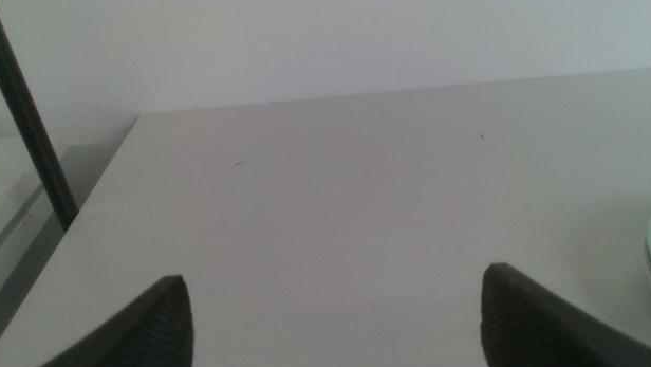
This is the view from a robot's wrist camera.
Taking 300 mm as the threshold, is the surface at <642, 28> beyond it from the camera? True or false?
True.

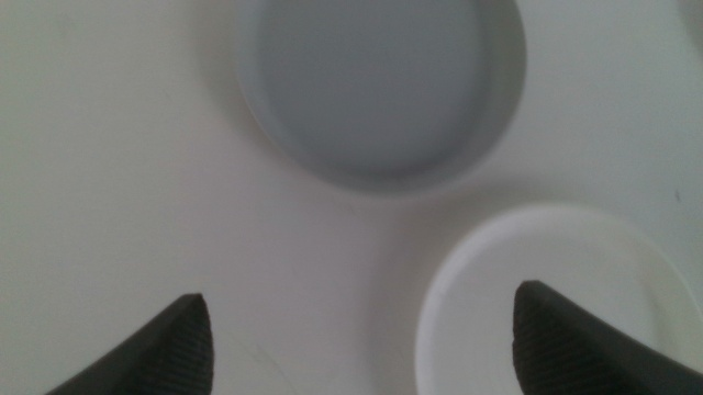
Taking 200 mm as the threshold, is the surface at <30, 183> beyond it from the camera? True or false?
True.

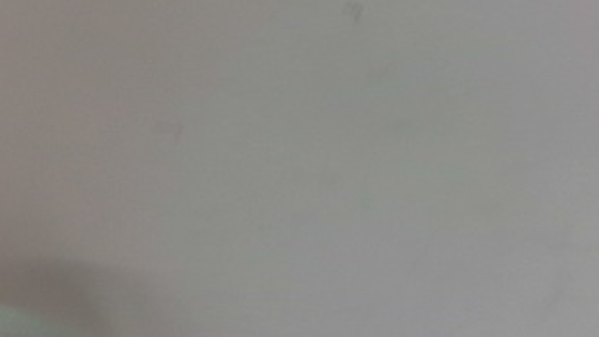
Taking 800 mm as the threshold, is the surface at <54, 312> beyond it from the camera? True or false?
False.

